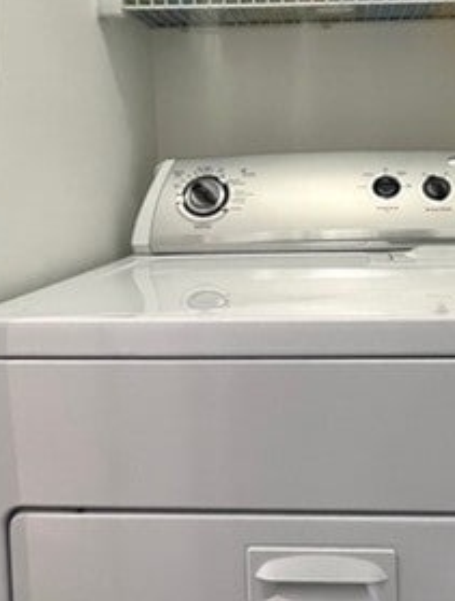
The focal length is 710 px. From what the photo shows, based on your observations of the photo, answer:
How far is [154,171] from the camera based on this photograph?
1563 millimetres

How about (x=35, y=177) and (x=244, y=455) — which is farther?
(x=35, y=177)

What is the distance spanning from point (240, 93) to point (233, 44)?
0.36 ft

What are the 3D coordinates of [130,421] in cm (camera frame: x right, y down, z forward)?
(-9, 12, 76)

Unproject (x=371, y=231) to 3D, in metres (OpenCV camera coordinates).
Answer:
(0.27, -0.13, 1.28)

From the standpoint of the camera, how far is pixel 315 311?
74cm

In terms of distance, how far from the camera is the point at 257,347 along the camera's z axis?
72cm

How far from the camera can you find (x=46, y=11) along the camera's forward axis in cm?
104

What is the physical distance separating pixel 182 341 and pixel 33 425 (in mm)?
184

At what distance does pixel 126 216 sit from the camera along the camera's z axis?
141cm

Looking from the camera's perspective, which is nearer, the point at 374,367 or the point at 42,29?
the point at 374,367

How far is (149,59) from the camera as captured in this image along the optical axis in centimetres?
156

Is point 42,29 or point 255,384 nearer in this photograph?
point 255,384

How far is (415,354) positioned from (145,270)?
58 cm

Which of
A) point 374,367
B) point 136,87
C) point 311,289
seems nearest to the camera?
point 374,367

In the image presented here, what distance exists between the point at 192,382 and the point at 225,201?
662 millimetres

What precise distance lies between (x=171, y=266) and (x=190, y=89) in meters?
0.54

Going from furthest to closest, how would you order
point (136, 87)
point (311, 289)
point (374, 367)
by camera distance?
point (136, 87) > point (311, 289) > point (374, 367)

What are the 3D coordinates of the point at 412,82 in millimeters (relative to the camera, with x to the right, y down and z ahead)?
(411, -484, 1491)

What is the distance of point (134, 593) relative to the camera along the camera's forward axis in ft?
2.62

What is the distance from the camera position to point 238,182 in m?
1.36

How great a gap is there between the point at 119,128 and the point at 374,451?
0.87 m

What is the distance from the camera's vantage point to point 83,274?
3.70 ft
